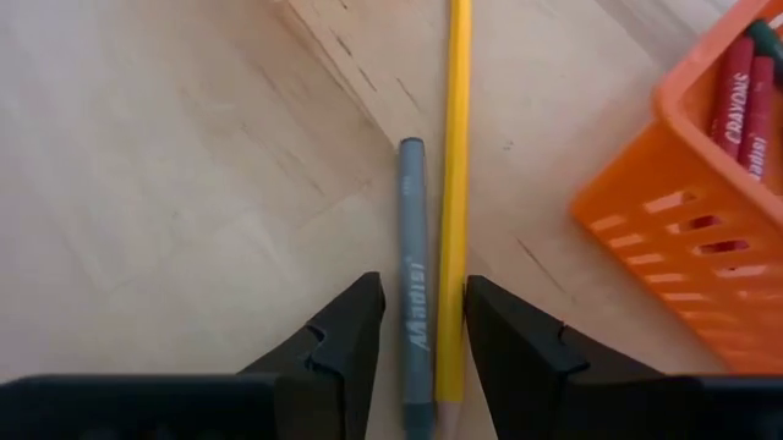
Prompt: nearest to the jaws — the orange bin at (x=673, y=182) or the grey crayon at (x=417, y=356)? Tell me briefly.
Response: The grey crayon.

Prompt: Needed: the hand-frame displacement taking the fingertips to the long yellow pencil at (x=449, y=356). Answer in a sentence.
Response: Travel 0.5 centimetres right, 1.2 centimetres down and 1.2 centimetres back.

